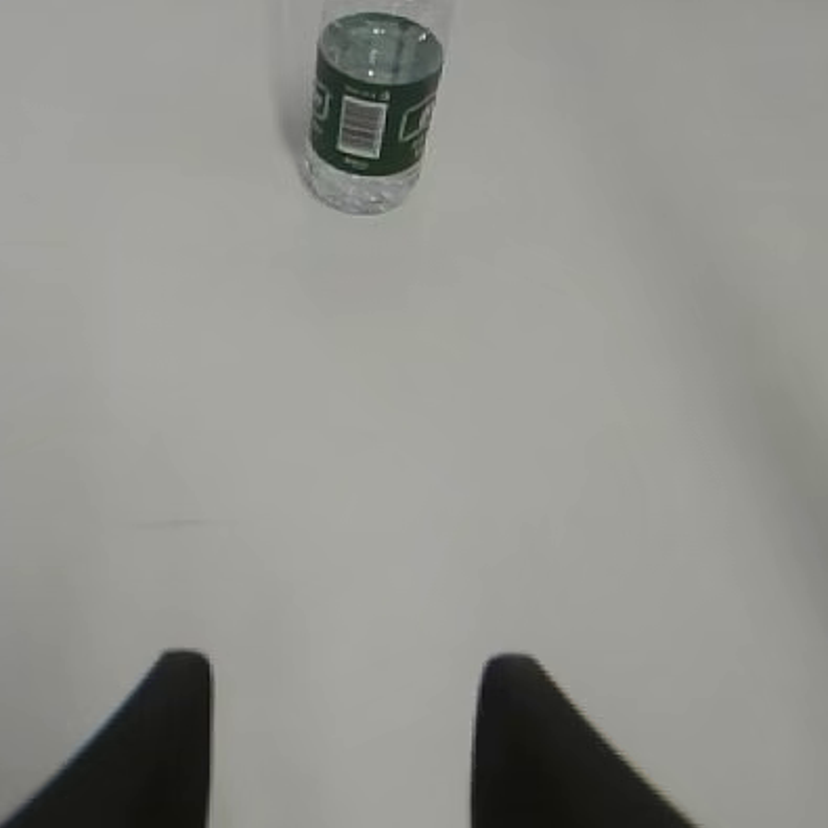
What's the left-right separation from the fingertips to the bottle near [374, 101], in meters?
right 0.013 meters
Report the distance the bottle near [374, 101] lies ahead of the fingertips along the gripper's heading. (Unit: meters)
0.409 meters
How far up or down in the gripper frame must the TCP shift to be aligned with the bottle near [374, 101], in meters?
up 0.042 meters
